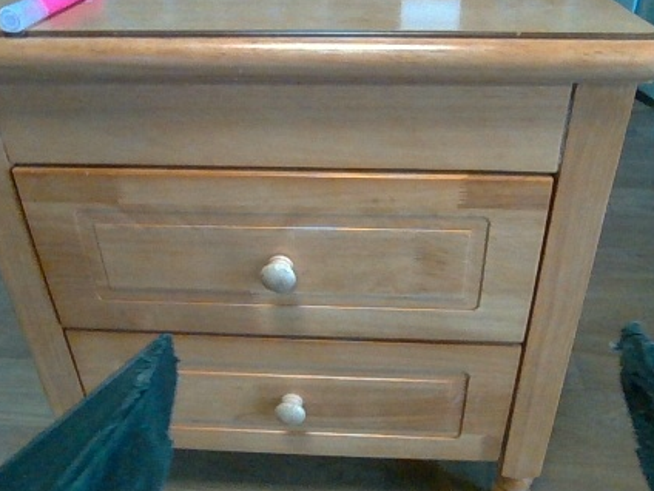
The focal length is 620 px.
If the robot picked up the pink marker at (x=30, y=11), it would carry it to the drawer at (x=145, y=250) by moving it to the right in the frame.
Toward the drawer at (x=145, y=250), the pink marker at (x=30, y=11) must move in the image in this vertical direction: down.
